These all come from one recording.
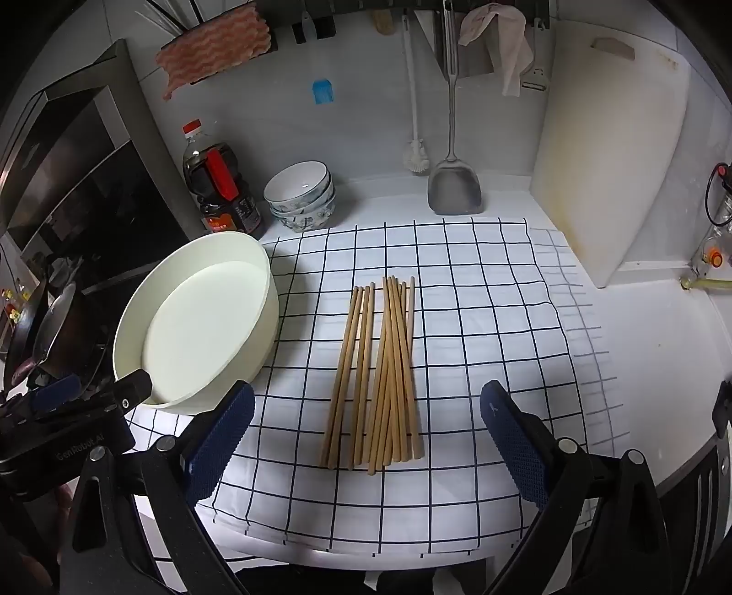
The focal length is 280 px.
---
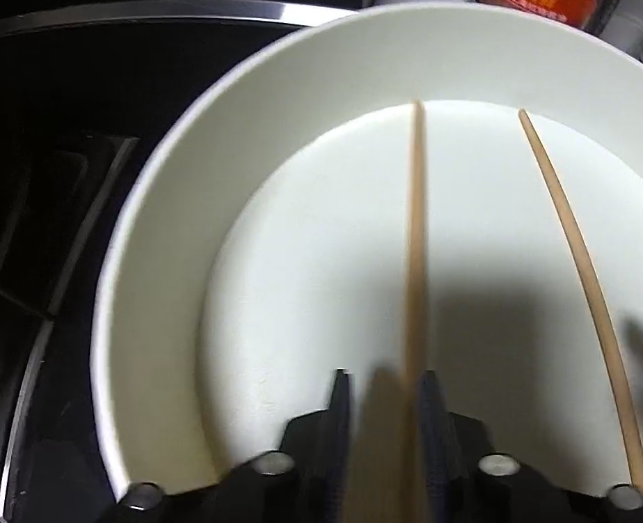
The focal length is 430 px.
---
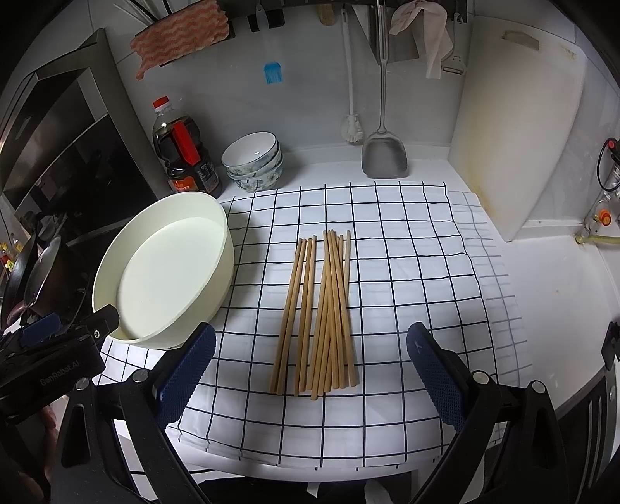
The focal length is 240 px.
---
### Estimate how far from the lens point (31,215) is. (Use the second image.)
20.7 centimetres.

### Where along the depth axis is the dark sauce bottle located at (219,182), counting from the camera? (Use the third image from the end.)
38.1 centimetres.

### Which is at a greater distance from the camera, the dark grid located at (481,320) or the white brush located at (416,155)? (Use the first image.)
The white brush.

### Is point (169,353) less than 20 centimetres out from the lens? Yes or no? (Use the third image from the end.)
No.

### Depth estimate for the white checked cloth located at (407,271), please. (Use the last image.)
33.3 centimetres.

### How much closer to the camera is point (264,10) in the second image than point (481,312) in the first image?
6.2 centimetres.

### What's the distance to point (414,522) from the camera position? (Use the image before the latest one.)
13.1 centimetres.

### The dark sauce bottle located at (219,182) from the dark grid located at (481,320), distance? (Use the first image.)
44.7 centimetres.

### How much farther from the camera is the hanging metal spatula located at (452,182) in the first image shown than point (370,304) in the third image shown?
9.6 centimetres.

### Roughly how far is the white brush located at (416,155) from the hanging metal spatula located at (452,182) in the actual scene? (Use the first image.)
9.2 centimetres.

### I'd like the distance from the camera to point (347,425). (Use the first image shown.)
28.7 centimetres.

